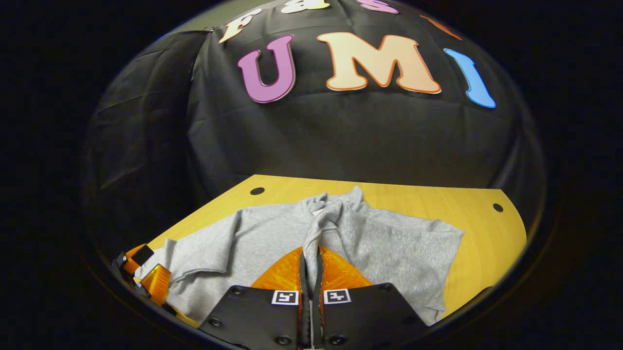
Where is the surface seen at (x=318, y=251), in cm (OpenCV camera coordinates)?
(0.6, 7.1, 12.1)

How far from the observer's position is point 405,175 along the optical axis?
46.2cm

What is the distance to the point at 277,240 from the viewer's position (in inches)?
11.74

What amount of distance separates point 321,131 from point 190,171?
76.0 cm

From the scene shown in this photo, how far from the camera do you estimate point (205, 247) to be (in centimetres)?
24.5

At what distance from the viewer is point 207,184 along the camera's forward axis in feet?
2.499

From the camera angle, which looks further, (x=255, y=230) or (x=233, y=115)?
(x=233, y=115)

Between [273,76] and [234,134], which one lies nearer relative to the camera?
[273,76]

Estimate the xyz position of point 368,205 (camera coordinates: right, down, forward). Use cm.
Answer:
(14.6, 7.7, 37.7)

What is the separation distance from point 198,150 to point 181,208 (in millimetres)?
402

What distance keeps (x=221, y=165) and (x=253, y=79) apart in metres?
0.502

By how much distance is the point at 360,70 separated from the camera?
343 millimetres

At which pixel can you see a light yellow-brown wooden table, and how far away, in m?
(413, 206), 0.356 m

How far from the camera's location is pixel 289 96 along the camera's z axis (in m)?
0.459

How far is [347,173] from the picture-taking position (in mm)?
538

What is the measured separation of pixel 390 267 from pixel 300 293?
0.618 feet

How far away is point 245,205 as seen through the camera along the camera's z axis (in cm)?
47.3

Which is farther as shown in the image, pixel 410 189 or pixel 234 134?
pixel 234 134
